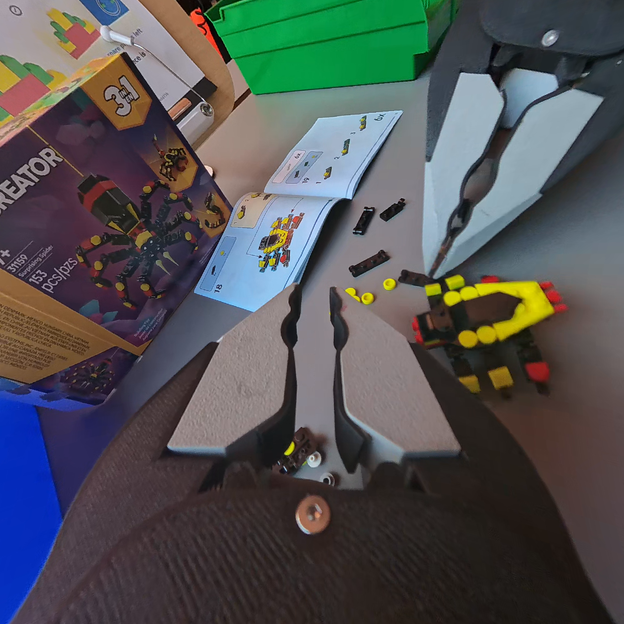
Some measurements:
1. How far does the camera sit from pixel (188, 105)?
Around 28.7 cm.
2. Okay, pixel (417, 102) versus pixel (472, 440): which one's closer to the camera?
Pixel (472, 440) is the nearer one.
3. Could you tell me how far apart pixel (447, 252) and pixel (188, 105) really are?
I get 28.9 cm.
